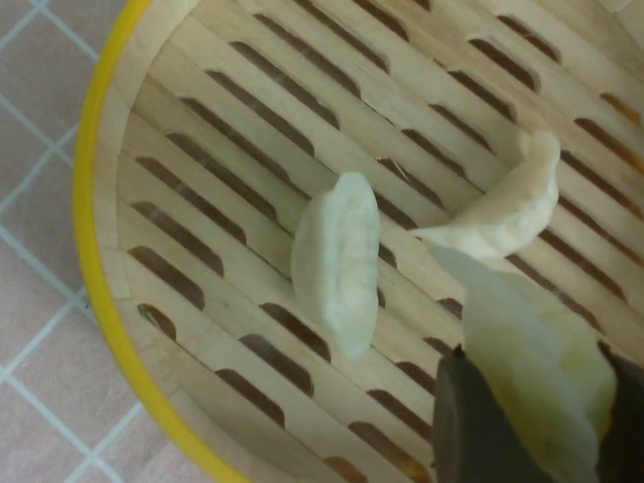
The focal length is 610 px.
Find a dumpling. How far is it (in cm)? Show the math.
Location: (336, 243)
Edges: (332, 340), (337, 182)
Size in the image = √((337 - 332)² + (340 - 182)²) = 158 px
True size ≈ 5.5 cm
Depth = focal length × true size / size in the image = 610 × 5.5 / 158 = 21.2 cm
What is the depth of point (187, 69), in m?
0.229
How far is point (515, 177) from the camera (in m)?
0.217
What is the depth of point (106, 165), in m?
0.209
